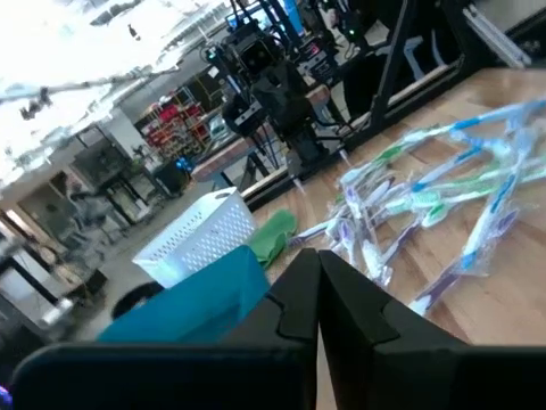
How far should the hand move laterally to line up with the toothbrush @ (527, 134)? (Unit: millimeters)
right: 249 millimeters
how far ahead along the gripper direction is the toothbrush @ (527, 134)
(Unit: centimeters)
30.5 centimeters
